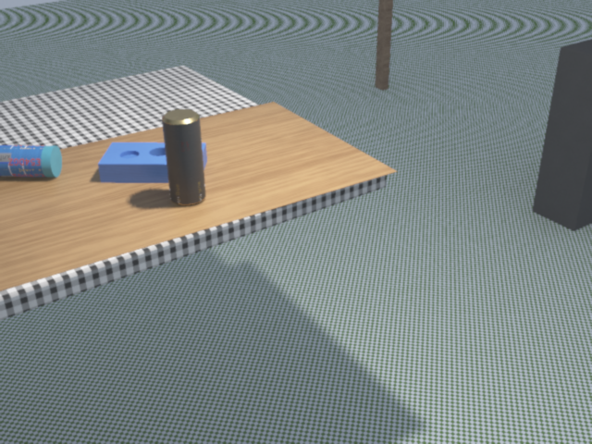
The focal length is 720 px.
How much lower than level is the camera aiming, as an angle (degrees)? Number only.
29

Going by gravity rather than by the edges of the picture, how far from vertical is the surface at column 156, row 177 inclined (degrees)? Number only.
0

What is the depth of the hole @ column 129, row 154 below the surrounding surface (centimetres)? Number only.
0.7

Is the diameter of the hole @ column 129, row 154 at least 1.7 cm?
yes

